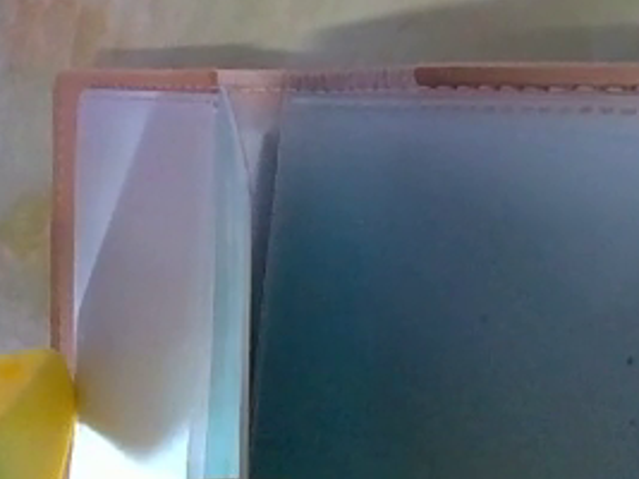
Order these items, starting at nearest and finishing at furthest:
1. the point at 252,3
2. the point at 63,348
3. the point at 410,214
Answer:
the point at 410,214
the point at 252,3
the point at 63,348

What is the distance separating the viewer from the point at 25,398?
0.523 feet

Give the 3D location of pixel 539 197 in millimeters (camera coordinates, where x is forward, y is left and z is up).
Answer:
(97, -22, 4)

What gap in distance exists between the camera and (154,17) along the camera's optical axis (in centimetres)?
17.0

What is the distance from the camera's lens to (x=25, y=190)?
0.218 metres

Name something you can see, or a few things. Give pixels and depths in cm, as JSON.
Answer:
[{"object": "thin pale sheet", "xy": [240, 286], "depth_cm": 13.3}]

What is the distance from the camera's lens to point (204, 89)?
0.147 m

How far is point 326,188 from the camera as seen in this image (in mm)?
122

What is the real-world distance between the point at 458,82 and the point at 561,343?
0.033 metres

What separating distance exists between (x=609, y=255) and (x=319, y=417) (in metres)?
0.047

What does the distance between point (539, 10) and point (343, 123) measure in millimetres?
30

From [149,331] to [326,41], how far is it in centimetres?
5.9

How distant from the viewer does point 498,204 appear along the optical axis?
10.1 centimetres

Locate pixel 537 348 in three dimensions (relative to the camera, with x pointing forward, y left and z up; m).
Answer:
(0.097, -0.022, -0.011)

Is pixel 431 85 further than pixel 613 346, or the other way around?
pixel 431 85

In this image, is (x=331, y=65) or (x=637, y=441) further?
(x=331, y=65)

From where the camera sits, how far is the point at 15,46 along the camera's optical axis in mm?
227

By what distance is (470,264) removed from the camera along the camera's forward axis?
10.4 cm
